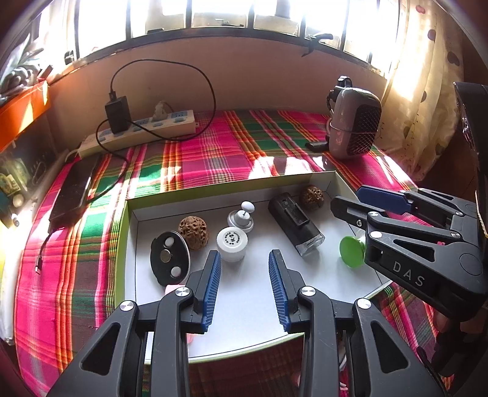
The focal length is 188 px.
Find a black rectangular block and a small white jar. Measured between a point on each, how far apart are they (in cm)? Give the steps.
Black rectangular block: at (294, 224), depth ≈ 17.2 cm
Small white jar: at (232, 243), depth ≈ 15.6 cm
Gap in the image plane ≈ 6.0 cm
Depth gap = 17.2 - 15.6 = 1.6 cm
Total distance = sqrt(gap in the image plane^2 + depth gap^2) = sqrt(6.0^2 + 1.6^2) = 6.2 cm
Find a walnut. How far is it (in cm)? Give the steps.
Pixel: (193, 228)
Edges: (185, 217), (204, 246)
Apparent span = sqrt((204 - 185)^2 + (246 - 217)^2) = 35 px
Physical span ≈ 3.0 cm
Depth = focal length * physical span / apparent span = 188 * 3.0 / 35 = 16.1 cm
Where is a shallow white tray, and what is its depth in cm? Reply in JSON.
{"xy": [131, 232], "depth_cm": 16.0}
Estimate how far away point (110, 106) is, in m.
0.24
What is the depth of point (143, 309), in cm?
6.8
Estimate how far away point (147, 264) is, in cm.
15.3
